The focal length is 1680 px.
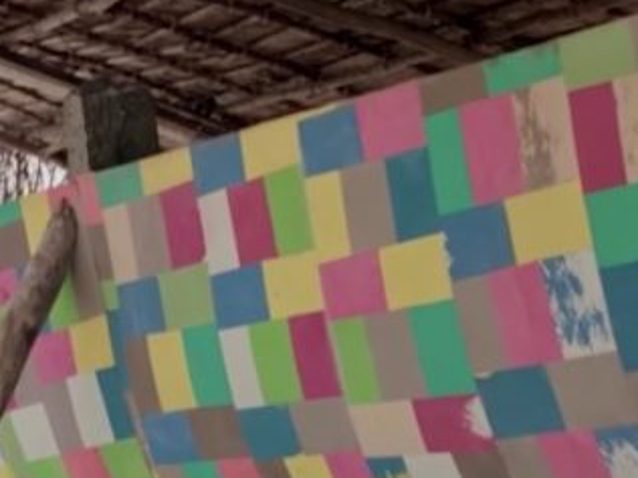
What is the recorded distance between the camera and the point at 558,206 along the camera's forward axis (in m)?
2.07

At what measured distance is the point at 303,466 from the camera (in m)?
2.47

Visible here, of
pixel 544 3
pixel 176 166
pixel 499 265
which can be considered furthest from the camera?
pixel 544 3

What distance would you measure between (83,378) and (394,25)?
427cm

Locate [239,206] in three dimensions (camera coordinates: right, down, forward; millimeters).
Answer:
(-118, -48, 2467)

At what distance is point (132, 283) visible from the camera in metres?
2.64

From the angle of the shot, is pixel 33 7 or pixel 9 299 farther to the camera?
pixel 33 7

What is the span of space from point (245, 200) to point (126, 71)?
5.77 m

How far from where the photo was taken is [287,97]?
7888 mm

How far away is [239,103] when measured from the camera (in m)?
8.10

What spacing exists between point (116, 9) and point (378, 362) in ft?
17.7

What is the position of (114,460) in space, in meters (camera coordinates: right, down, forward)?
(-0.34, 0.37, 2.76)

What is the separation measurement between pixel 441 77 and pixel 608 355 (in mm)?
420

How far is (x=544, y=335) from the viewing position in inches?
83.4

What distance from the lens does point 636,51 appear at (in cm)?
198

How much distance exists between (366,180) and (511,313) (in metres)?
0.29

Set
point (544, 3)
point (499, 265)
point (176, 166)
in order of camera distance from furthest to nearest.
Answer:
point (544, 3), point (176, 166), point (499, 265)

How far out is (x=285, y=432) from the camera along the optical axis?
2470 millimetres

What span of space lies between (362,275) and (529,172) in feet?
1.06

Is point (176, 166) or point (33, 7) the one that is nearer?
point (176, 166)

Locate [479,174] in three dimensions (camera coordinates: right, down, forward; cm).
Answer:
(20, -8, 215)

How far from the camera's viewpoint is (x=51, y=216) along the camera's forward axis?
8.99ft

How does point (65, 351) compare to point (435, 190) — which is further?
point (65, 351)
